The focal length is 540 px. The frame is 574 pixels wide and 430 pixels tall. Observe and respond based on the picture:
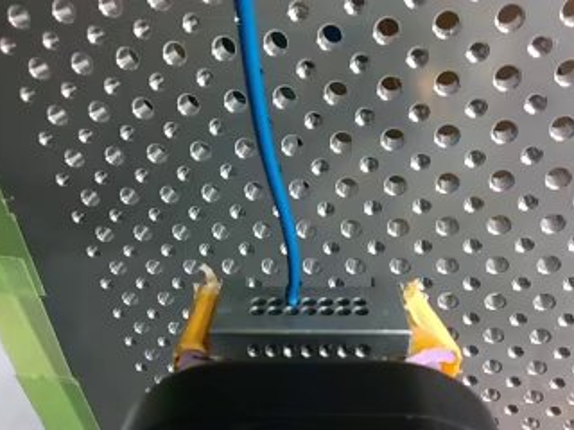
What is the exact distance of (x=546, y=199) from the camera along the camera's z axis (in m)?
0.209

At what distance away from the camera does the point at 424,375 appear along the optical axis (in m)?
0.080

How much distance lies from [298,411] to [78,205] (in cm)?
21.1

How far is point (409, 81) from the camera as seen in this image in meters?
0.197

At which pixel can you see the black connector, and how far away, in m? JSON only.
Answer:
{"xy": [309, 328], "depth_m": 0.110}

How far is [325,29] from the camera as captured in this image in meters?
0.195

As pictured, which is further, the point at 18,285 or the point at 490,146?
the point at 18,285

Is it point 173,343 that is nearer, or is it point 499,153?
point 499,153

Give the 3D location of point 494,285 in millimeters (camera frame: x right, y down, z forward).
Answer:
(90, 31, 234)

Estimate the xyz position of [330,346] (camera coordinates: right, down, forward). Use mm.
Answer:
(9, 27, 110)

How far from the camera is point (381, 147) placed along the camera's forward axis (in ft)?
0.695

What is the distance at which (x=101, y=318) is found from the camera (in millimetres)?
296

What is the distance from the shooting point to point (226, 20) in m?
0.199

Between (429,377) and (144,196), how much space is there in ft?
0.626

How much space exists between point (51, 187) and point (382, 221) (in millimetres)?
154

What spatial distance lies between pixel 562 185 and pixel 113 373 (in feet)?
0.850

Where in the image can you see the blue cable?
(268, 153)

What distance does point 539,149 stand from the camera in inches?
7.87
